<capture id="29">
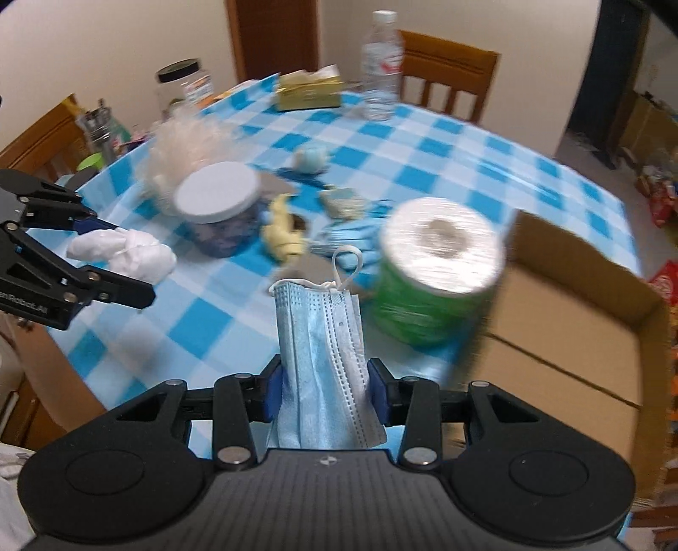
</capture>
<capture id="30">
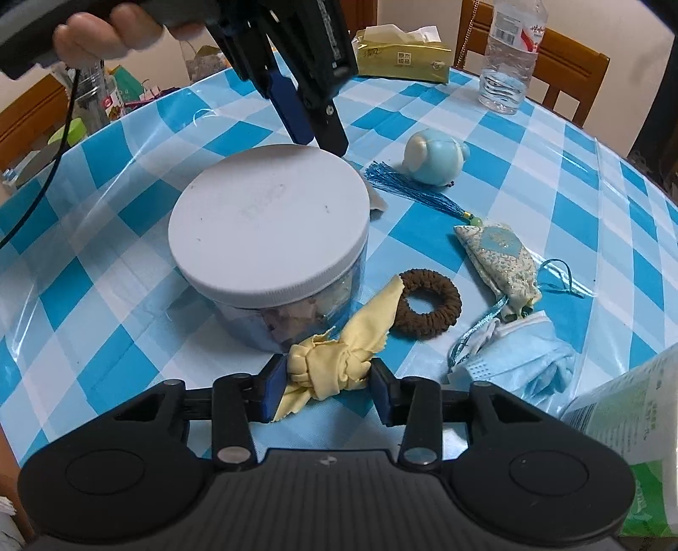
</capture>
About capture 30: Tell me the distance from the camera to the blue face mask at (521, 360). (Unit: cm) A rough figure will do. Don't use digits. fourteen centimetres
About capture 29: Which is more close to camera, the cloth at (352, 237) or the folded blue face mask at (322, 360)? the folded blue face mask
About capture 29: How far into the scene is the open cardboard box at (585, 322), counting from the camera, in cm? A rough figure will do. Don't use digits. twenty-eight centimetres
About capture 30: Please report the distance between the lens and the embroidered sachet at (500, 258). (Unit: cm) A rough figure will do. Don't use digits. nineteen centimetres
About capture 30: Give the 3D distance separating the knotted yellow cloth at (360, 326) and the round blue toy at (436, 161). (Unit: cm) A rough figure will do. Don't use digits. fifteen centimetres
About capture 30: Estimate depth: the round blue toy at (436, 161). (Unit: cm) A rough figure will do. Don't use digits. twenty-one centimetres
